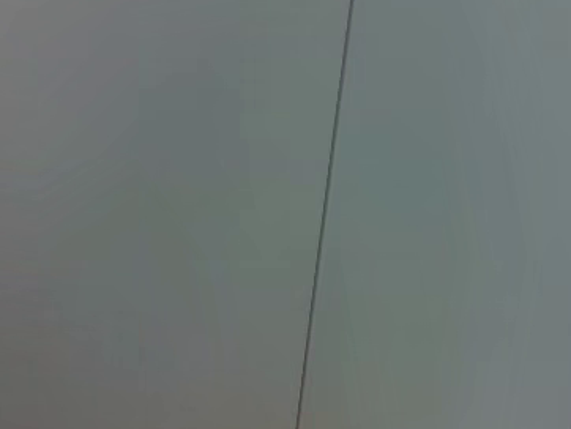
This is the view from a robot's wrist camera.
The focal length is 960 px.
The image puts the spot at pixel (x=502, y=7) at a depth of 76.7 cm.
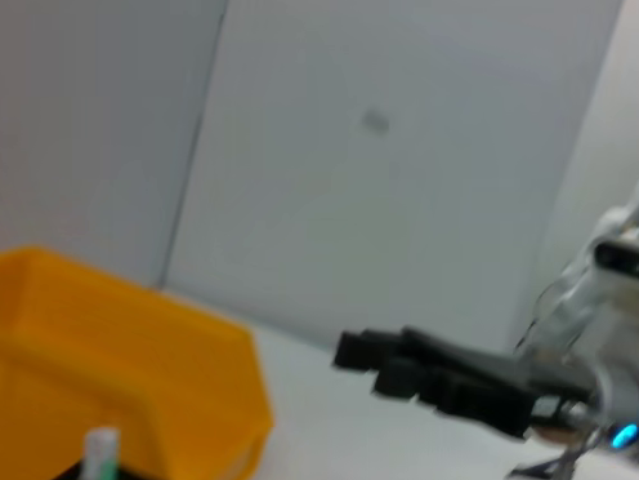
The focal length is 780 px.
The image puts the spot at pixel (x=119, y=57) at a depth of 71.0 cm.
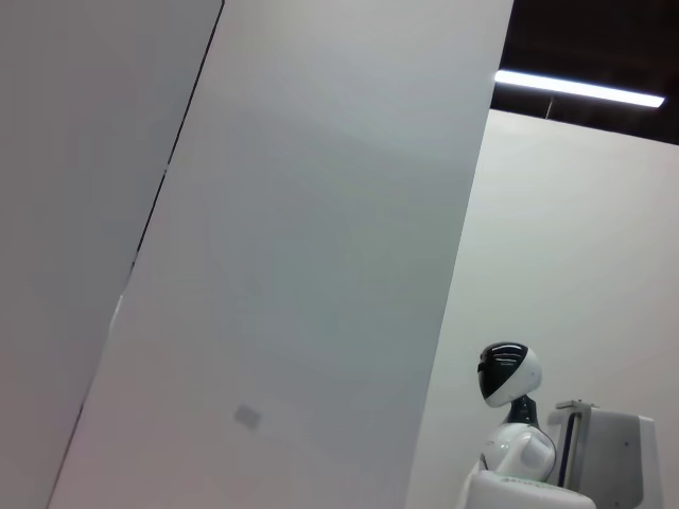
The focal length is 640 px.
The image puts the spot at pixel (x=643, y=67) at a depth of 369.1 cm.
